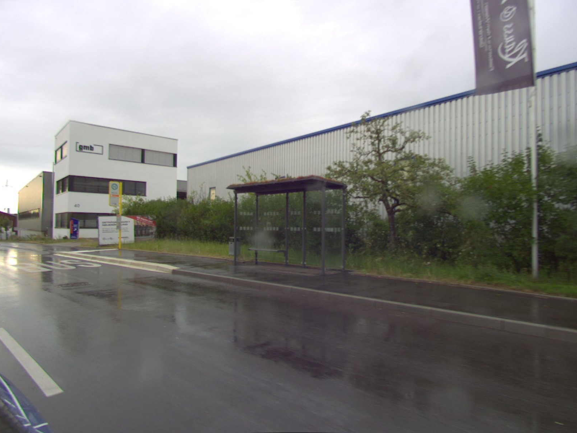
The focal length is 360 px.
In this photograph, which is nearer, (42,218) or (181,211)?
(181,211)

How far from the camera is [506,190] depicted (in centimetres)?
748

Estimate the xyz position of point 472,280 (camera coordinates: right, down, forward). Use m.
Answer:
(3.96, 1.34, 7.65)

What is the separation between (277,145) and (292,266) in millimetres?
10577

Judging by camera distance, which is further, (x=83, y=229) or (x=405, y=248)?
(x=83, y=229)

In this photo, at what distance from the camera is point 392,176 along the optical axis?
939 centimetres

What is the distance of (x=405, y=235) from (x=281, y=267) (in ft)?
13.1

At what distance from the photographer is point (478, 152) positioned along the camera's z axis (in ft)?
40.1

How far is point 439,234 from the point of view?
10.5 meters

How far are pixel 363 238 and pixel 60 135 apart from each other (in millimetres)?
41992

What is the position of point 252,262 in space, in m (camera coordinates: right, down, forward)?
(-1.29, 1.62, 13.02)

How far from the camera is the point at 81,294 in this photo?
37580 mm

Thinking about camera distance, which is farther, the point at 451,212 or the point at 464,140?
the point at 464,140

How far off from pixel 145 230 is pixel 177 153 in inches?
910

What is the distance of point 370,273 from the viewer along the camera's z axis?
956 cm

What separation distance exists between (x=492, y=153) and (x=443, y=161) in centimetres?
213

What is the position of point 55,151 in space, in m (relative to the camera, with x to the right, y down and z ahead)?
(-28.12, -7.68, 44.07)

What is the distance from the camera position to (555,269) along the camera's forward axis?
801cm

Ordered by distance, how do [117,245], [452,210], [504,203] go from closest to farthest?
[504,203] → [452,210] → [117,245]

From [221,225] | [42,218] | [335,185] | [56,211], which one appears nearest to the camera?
[335,185]

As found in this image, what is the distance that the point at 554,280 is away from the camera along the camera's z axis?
712cm

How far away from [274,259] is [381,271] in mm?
4654

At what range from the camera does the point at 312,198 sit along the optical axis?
493 inches
